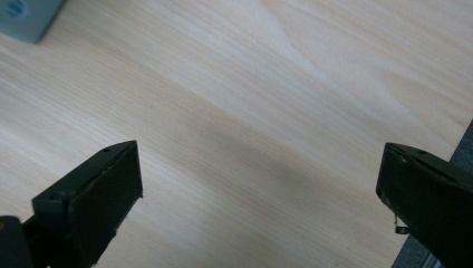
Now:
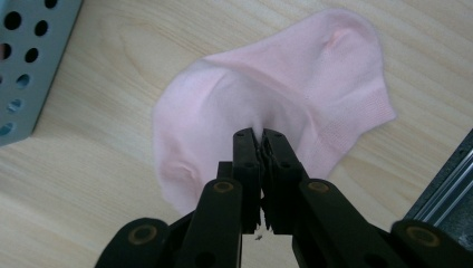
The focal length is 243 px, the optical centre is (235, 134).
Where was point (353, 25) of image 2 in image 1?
out of view
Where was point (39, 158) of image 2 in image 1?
[42, 69]
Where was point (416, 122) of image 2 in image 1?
[458, 34]
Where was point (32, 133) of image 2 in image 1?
[40, 41]
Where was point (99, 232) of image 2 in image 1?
hidden
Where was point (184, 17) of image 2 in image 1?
out of view
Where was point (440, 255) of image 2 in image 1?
on the gripper
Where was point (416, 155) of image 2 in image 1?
[462, 71]
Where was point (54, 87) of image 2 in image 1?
out of view
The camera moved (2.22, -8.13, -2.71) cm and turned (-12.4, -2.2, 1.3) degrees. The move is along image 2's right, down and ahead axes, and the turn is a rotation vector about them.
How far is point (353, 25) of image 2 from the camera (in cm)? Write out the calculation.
Same point in image 1: out of view, so can't triangulate
Estimated depth ~ 13.5 cm
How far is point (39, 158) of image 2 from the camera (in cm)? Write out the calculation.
Same point in image 1: (42, 69)
Lens distortion: small
Corrected for the turn = (42, 69) rotated by (12.4, 2.2, -1.3) degrees = (40, 16)
Parallax in y = 16 - 158 = -142 px
Pixels from centre = 16 - 134 = -118 px
Depth = (focal length * move down - pixels from centre * move ahead) / parallax = (243 * (-8.13) - (-118) * (-2.71)) / (-142) = (-1975.59 - 319.78) / (-142) = -2295.37 / (-142) = 16.2 cm
